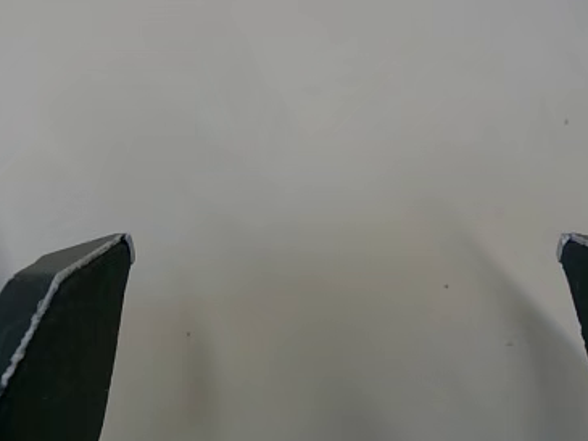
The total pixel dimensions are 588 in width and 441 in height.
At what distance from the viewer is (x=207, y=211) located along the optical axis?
17.4 centimetres

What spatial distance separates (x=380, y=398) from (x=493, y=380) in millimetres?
23

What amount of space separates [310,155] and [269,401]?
0.07 metres

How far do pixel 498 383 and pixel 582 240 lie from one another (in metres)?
0.04

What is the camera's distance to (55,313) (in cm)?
7.2

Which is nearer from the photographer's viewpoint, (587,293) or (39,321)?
(39,321)

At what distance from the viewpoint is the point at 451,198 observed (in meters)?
0.16

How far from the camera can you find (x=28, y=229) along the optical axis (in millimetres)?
191

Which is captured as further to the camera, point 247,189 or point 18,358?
point 247,189

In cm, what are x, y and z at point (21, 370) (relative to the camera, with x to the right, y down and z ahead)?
(-2.7, 1.5, 6.4)

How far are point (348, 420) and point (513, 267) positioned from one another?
0.05 m

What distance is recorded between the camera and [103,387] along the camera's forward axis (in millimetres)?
89

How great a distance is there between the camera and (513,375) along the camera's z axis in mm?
126

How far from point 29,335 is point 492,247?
0.11m

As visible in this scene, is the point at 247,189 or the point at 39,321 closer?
the point at 39,321

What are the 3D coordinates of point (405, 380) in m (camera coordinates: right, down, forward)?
(0.023, 0.033, 0.131)

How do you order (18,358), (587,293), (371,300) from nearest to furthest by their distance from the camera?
(18,358), (587,293), (371,300)

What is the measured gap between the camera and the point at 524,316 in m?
0.13

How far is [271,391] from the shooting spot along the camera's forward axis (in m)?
0.14

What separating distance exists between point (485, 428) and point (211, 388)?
5.8 centimetres

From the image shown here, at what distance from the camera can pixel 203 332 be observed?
14.8cm

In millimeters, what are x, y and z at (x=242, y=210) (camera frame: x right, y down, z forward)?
(-14, -3, 171)

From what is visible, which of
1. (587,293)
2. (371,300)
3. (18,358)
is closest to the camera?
(18,358)
